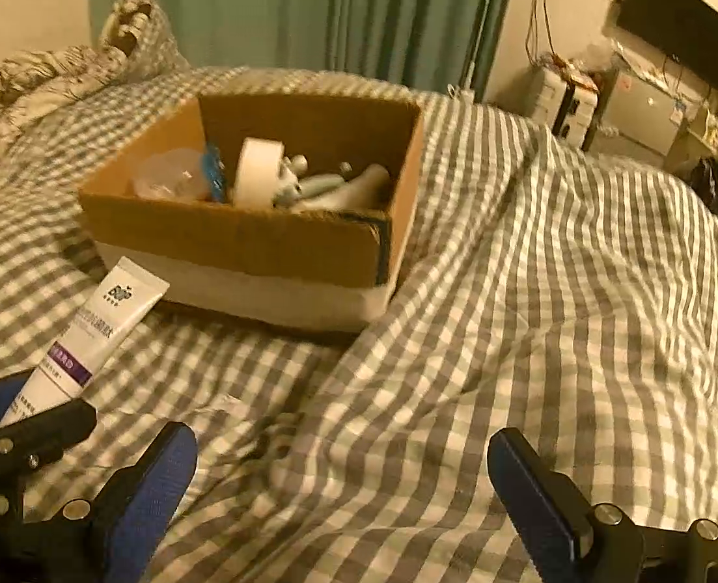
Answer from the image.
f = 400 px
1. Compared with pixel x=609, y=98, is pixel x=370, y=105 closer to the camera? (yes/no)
Yes
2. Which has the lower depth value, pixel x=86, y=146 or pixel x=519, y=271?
pixel x=519, y=271
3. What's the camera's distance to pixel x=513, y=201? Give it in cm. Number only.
36.5
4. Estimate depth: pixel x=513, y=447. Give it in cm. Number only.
9.4
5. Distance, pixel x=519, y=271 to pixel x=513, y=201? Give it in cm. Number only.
8.1
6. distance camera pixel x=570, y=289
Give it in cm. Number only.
29.5
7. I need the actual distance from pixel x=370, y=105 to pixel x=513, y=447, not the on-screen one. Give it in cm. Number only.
30.4
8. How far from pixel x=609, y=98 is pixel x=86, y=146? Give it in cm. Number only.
186.1
